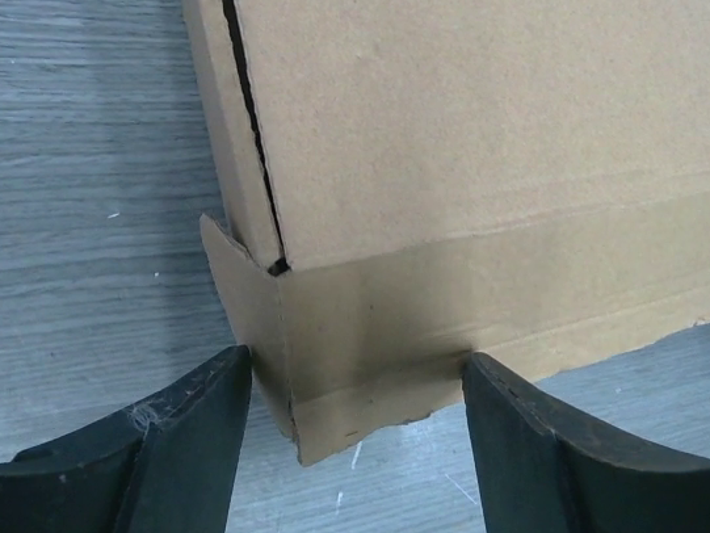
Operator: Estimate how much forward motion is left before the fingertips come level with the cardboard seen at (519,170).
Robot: 2.6 centimetres
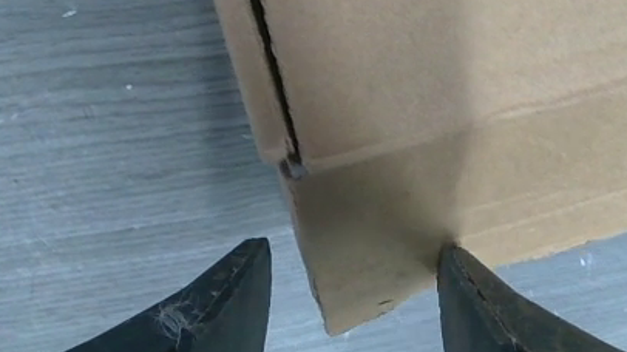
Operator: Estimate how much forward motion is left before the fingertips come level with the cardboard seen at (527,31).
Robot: 1.0 centimetres
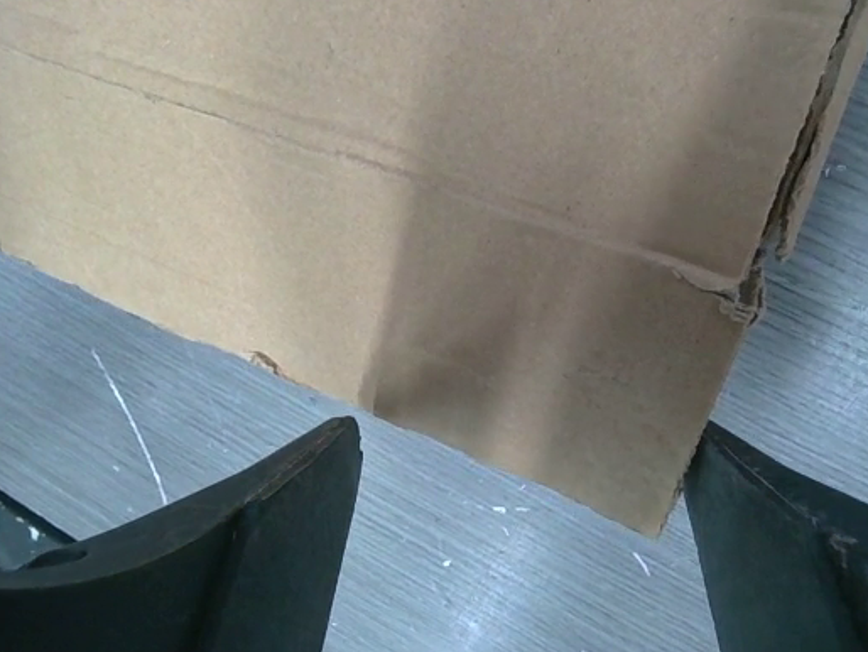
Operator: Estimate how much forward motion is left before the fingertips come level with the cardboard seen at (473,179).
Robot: 1.9 centimetres
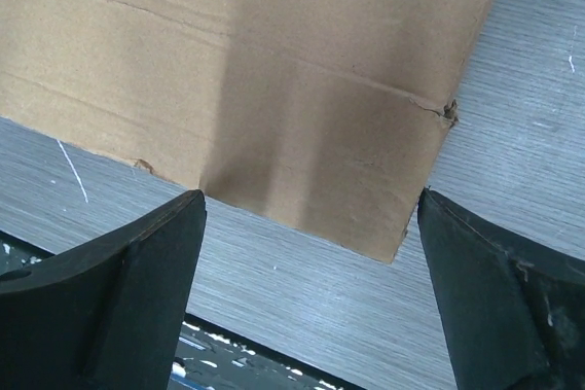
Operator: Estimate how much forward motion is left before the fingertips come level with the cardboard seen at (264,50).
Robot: 2.4 centimetres
